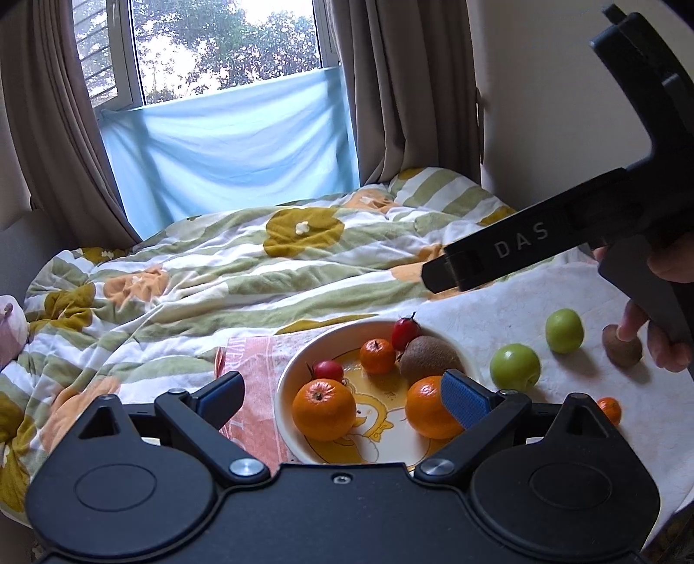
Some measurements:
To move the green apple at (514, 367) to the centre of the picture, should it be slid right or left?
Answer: Left
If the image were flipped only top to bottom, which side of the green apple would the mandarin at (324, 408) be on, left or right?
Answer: Left
